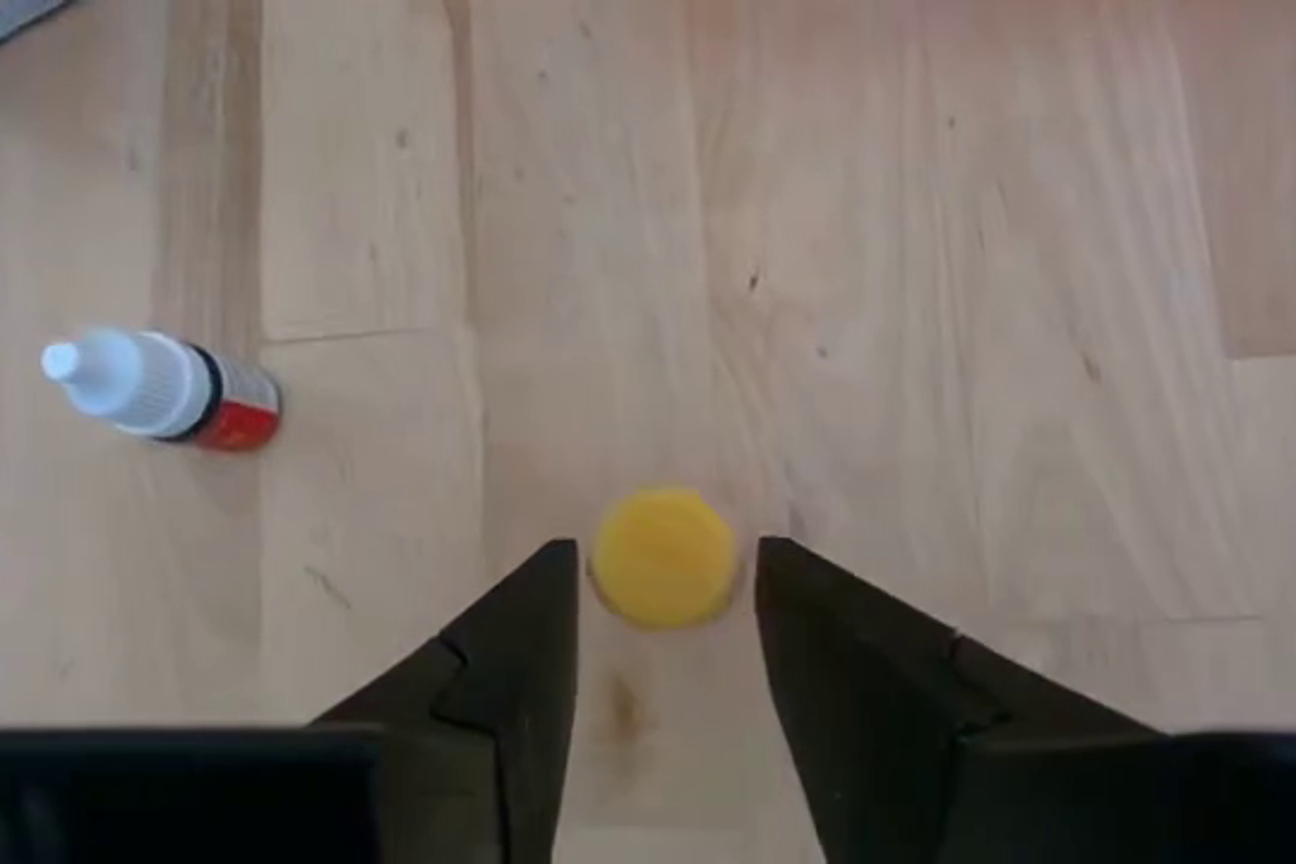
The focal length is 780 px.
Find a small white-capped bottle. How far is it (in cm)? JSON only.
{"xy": [145, 382], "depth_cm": 12.8}
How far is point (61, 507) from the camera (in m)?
0.17
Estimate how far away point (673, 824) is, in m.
0.14
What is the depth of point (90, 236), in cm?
17.4
